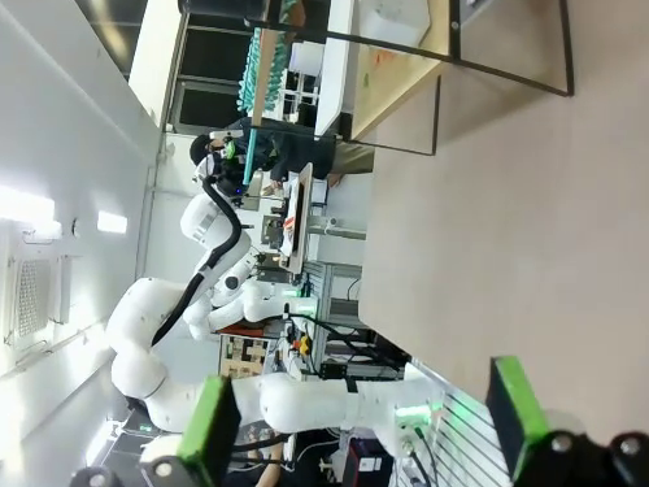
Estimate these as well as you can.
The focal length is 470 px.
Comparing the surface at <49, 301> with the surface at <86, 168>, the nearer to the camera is the surface at <49, 301>.
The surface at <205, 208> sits 1.0m from the camera.
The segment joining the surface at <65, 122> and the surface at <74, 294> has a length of 1.4m.
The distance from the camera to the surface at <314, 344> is 2.4m.
